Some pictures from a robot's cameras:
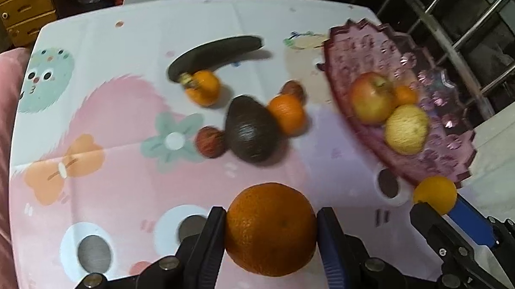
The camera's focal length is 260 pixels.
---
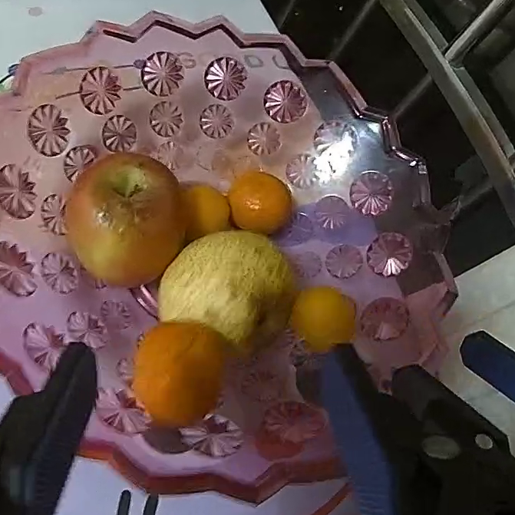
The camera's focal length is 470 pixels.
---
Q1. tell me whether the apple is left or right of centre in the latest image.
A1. Left

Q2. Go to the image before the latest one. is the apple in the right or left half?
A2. Right

